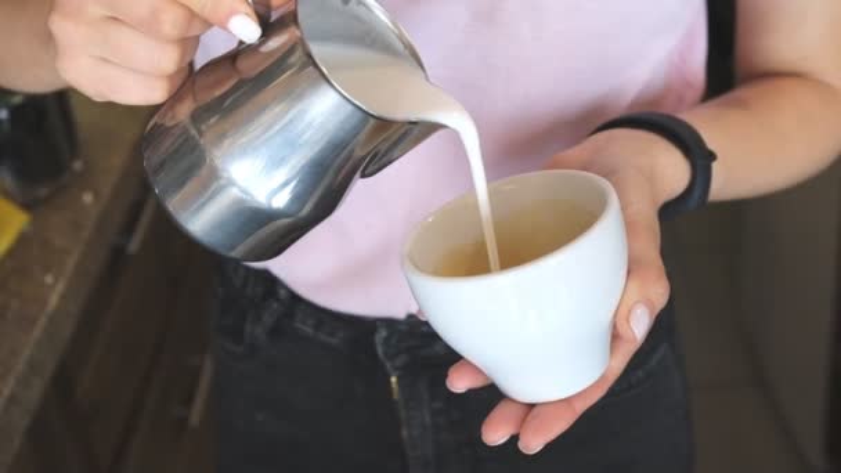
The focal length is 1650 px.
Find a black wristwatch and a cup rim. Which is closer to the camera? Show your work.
Black wristwatch: pixel (686, 148), depth ≈ 78.1 cm
Cup rim: pixel (531, 263), depth ≈ 64.9 cm
Depths: 64.9 < 78.1
Closer: cup rim
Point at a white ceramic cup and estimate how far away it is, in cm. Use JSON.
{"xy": [530, 298], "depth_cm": 65.7}
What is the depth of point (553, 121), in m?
0.839
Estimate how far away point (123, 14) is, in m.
0.654
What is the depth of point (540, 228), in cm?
74.5
